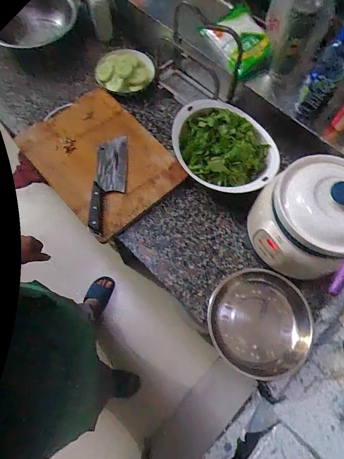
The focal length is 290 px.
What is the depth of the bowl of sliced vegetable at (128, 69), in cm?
88.5
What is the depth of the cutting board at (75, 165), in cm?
79.4
